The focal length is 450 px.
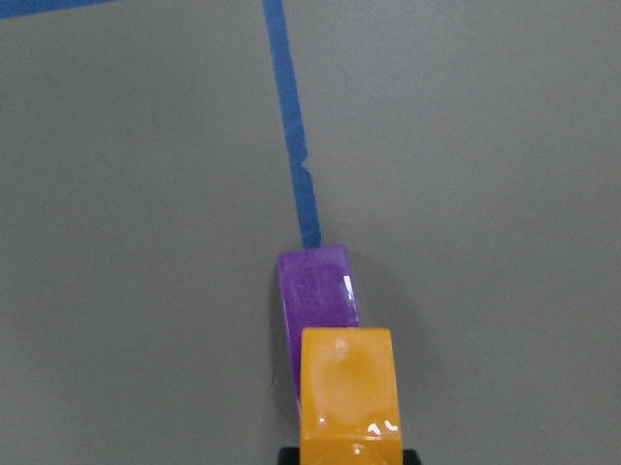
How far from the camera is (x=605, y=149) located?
0.223 metres

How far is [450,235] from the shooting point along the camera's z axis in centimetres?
22.0

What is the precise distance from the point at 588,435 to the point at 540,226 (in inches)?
4.04

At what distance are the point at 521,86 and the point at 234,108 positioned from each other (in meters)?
0.144

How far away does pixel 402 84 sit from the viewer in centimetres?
22.5

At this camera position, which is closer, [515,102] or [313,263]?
[313,263]

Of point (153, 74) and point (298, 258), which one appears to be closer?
point (298, 258)

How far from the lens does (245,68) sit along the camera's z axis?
22.4 centimetres

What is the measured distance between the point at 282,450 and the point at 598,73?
0.757 feet

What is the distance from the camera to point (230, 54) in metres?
0.225

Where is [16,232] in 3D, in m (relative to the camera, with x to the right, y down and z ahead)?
(-0.143, 0.001, 0.217)

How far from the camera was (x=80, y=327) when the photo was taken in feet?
0.704

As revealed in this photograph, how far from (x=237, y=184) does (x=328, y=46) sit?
0.274 ft

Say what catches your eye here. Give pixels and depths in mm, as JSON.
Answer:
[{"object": "orange trapezoid", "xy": [346, 393], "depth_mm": 144}, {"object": "purple block", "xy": [315, 291], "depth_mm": 189}]

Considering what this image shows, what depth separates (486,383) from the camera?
8.46 inches

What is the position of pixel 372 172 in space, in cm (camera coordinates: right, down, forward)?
(3.0, -2.9, 22.1)

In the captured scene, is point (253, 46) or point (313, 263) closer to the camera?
point (313, 263)

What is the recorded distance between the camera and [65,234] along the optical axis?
0.713 ft
